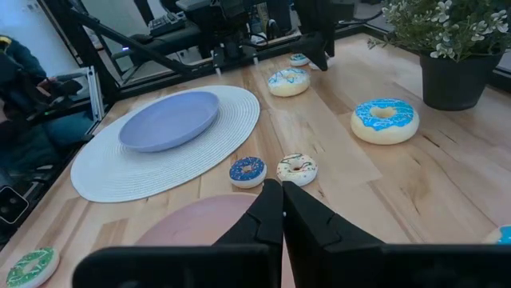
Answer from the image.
> Would it be a mistake to describe the blue-iced donut near (247,173) as being to the left of the green donut near (33,270) in this photo?
Options: no | yes
yes
> Suppose someone rolled the blue-iced donut near (247,173) directly at the green donut near (33,270). Would it head toward the left or right of the photo?
Options: right | left
left
> To hold on to the part of the plant pot near (455,81) with a single half-width crop, which side should I cut away, right or left?
Options: left | right
left
